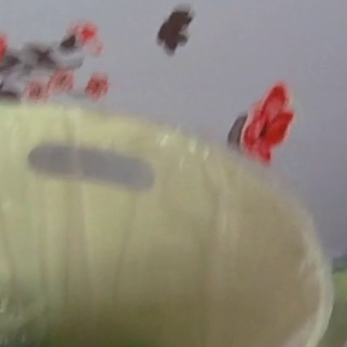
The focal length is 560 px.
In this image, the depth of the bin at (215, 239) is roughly 38.9 centimetres.
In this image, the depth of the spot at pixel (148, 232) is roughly 42.6 centimetres.
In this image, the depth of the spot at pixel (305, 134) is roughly 67.7 centimetres.
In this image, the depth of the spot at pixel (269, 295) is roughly 33.6 centimetres.
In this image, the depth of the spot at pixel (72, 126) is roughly 39.8 centimetres.
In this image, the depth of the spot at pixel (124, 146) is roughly 40.3 centimetres.
